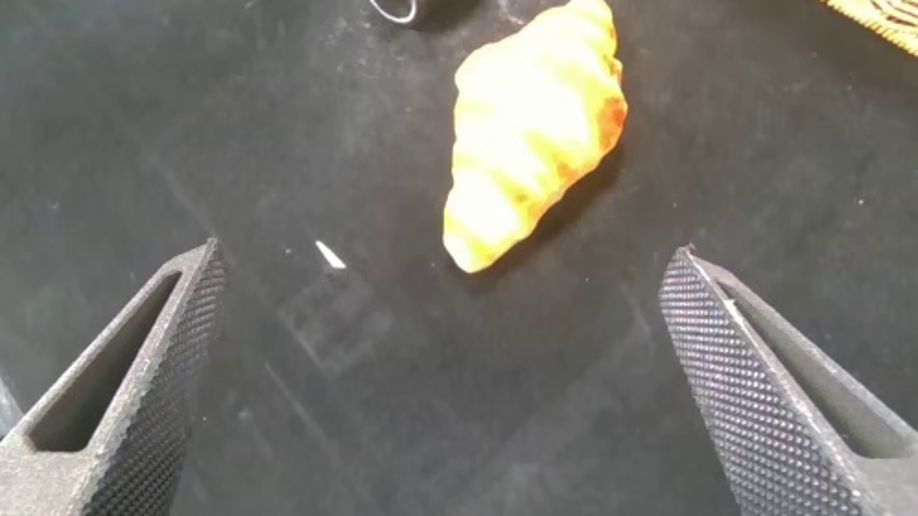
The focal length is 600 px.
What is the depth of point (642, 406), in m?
0.272
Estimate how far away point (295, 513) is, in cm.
29.5
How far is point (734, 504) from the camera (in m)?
0.253
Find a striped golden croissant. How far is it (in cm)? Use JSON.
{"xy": [541, 102], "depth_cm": 27.3}
